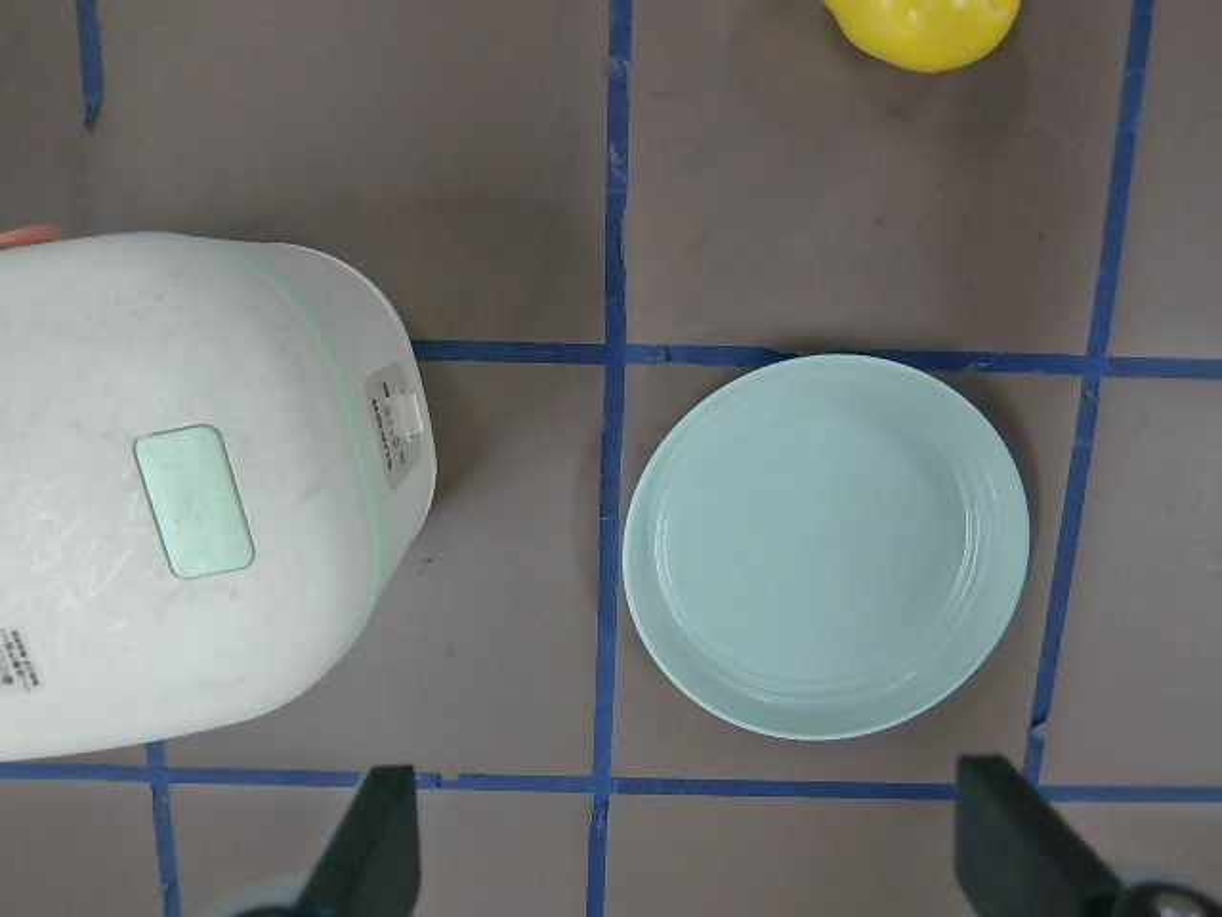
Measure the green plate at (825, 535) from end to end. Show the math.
Actual size ~ 20.3 cm
Endpoints: (625, 547), (1028, 547)
Size in pixels = 1028 - 625 = 403 px
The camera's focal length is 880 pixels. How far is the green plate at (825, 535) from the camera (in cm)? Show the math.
Depth = focal length * actual size / size in pixels = 880 * 20.3 / 403 = 44.3 cm
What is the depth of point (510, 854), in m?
0.504
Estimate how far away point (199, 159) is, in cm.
41.7
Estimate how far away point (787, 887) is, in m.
0.510
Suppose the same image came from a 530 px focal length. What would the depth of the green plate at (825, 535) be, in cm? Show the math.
Depth = focal length * actual size / size in pixels = 530 * 20.3 / 403 = 26.7 cm
